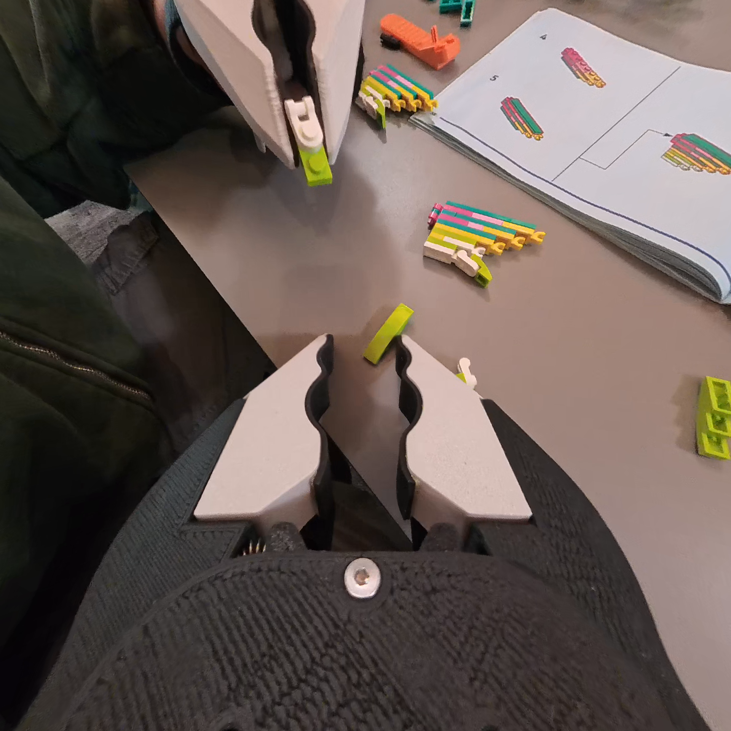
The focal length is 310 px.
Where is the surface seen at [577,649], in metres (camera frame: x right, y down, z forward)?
(0.030, 0.040, 0.043)

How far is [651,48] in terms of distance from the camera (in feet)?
0.627

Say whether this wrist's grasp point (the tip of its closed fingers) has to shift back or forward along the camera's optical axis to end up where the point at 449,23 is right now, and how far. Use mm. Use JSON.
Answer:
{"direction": "forward", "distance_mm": 71}

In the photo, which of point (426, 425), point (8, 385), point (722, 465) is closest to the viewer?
point (426, 425)

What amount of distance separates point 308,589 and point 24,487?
19.4cm

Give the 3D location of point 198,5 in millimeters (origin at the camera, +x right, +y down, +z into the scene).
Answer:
(-51, -110, 94)

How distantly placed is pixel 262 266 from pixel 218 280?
28 mm

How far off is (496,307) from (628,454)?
0.084 meters

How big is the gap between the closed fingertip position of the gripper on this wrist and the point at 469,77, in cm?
19.3

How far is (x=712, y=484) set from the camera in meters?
0.121

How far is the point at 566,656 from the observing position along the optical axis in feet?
0.138

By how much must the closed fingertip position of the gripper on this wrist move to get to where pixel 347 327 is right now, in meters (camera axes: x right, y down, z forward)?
(-0.009, -0.007, 0.010)

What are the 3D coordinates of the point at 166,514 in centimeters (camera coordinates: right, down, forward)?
(-4.1, 3.1, 6.4)

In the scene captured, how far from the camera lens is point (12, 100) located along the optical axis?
193 millimetres

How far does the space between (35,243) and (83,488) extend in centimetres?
16.3

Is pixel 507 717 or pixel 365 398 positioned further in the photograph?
pixel 365 398

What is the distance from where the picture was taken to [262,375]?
0.395 metres

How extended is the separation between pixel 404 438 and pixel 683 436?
0.429 ft

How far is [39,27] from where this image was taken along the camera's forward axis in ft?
0.526

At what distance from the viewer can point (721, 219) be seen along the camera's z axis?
5.59 inches

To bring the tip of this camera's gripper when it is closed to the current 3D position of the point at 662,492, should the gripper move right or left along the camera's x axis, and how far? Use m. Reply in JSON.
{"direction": "right", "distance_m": 0.119}

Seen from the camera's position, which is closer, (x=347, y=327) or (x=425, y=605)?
(x=425, y=605)

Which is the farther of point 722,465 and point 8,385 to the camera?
point 8,385

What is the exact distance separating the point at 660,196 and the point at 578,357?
3.71 inches

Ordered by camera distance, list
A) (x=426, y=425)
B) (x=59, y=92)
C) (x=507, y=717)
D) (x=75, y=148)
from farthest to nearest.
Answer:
(x=75, y=148)
(x=59, y=92)
(x=426, y=425)
(x=507, y=717)

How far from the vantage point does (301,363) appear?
0.111m

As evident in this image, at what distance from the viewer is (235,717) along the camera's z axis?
3.8 cm
